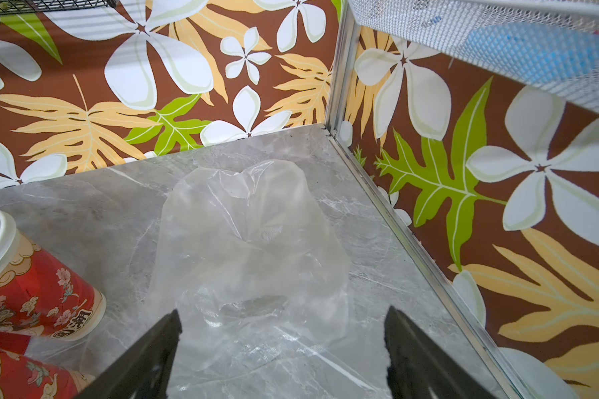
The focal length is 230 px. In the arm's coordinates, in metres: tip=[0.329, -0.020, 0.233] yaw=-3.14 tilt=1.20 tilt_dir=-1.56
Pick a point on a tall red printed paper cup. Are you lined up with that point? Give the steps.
Tall red printed paper cup: pixel (24, 295)
Going straight down, the gripper lands at: (283, 383)
Offset right in the image ~ -0.239 m
Offset up in the image ~ 0.049 m
Image right, in the arm's axes = (cos(yaw), sin(yaw)) = (cos(-3.14), sin(-3.14)) = (-1.000, -0.002)
Image up, in the arm's axes = (-sin(yaw), cos(yaw)) = (0.002, -1.000)
Move = offset right * image right + offset up * image up = -0.239 * (-1.000, -0.002) + 0.049 * (0.002, -1.000) = (0.239, -0.049) m
Goal = tip + move = (0.329, -0.020) + (0.239, -0.049) = (0.568, -0.069) m
Distance to move = sqrt(0.239**2 + (-0.049)**2) = 0.244 m
Lined up (within 0.02 m)? 0.244 >= 0.02, so no
